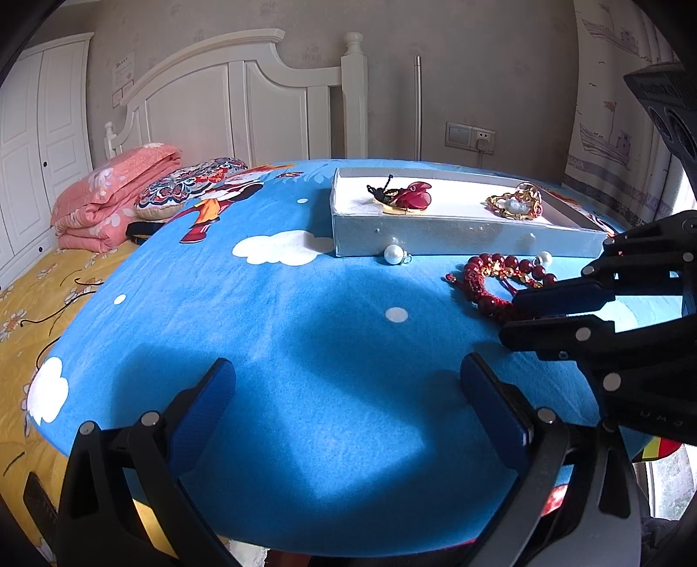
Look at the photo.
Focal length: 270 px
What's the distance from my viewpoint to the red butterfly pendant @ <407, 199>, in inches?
In this image, the depth of the red butterfly pendant @ <407, 199> is roughly 9.9 in.
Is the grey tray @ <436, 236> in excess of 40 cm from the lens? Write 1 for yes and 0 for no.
0
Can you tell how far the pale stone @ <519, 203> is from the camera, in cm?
The distance between the lens and the pale stone @ <519, 203> is 25.8 cm.
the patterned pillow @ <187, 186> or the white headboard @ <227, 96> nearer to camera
Between the white headboard @ <227, 96> and the patterned pillow @ <187, 186>, the nearer to the camera turns out to be the patterned pillow.
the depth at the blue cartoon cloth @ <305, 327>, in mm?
Seen from the camera, the blue cartoon cloth @ <305, 327> lies at a depth of 144 mm.
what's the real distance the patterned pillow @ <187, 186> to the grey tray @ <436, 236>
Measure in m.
distance from the patterned pillow @ <187, 186> to the grey tray @ <436, 236> is roughly 0.655 m
